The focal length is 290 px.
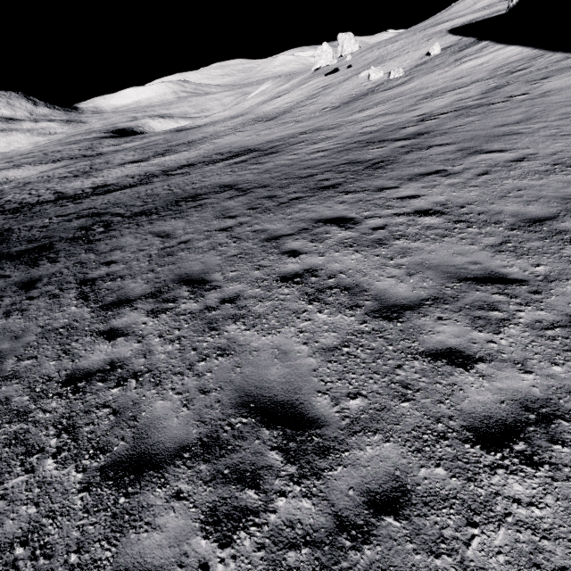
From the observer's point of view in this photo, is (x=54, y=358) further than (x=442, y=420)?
Yes

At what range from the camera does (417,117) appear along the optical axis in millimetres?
16578

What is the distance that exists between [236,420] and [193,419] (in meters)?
0.60

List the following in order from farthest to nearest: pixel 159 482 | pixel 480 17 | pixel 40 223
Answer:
pixel 480 17
pixel 40 223
pixel 159 482

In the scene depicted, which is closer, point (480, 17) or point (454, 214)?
point (454, 214)

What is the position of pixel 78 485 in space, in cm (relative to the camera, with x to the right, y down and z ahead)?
(-234, 227, 323)

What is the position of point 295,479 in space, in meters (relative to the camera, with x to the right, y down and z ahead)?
(0.10, 1.98, 2.91)

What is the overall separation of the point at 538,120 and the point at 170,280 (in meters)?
14.4

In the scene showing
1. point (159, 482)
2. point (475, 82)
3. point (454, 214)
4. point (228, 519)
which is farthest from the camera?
point (475, 82)

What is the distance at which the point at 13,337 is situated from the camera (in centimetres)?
601

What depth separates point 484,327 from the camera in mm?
4094

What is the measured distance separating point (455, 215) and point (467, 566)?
21.7 feet

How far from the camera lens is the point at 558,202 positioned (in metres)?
6.41

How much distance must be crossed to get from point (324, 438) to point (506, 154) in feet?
35.0

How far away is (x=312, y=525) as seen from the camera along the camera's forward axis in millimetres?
2580

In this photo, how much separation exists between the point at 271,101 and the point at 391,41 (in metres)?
27.2

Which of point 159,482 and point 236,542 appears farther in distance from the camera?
point 159,482

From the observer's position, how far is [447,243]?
6.02 meters

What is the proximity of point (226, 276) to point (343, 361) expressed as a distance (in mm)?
3592

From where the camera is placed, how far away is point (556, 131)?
9727 mm

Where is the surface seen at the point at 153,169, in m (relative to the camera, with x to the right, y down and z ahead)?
(-13.78, -12.19, 29.89)

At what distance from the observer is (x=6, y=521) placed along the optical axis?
120 inches

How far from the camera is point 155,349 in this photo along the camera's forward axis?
4934mm
